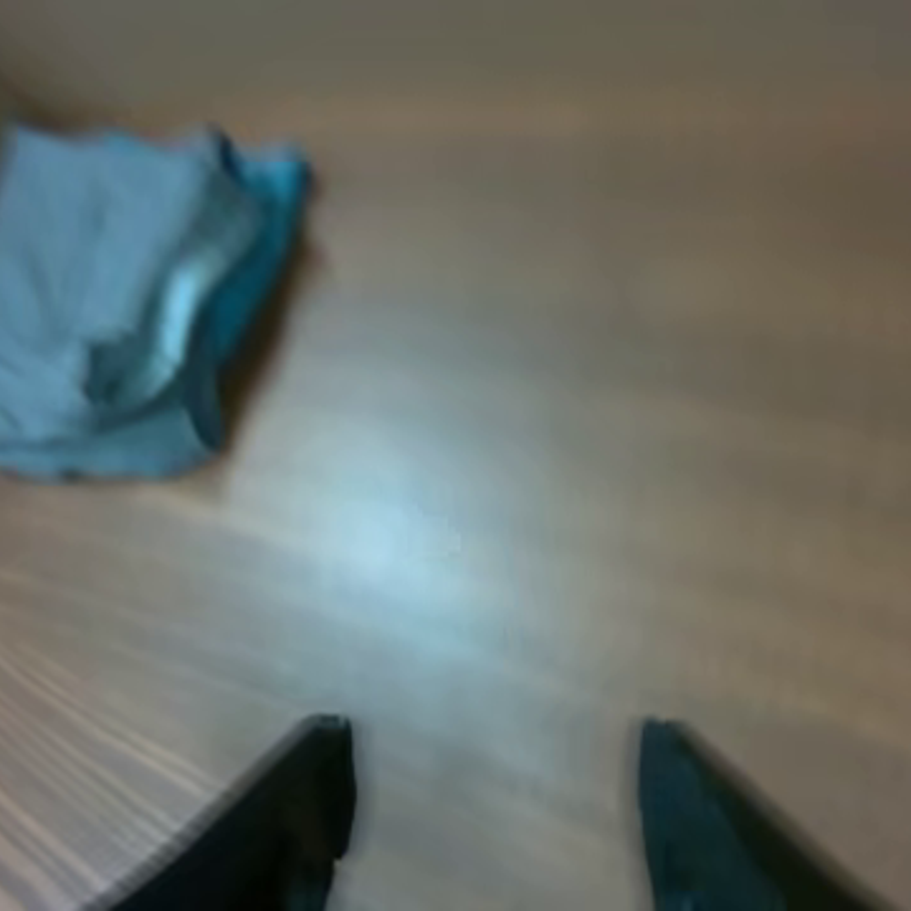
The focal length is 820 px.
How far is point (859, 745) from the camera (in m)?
0.359
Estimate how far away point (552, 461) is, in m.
0.475
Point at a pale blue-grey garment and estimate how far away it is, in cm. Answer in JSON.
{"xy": [130, 251], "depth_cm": 56.8}
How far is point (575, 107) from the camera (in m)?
0.593
